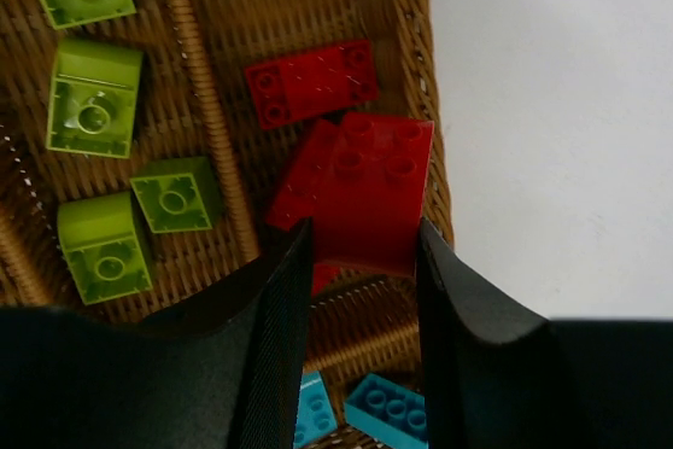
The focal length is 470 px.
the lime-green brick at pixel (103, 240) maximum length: 5cm
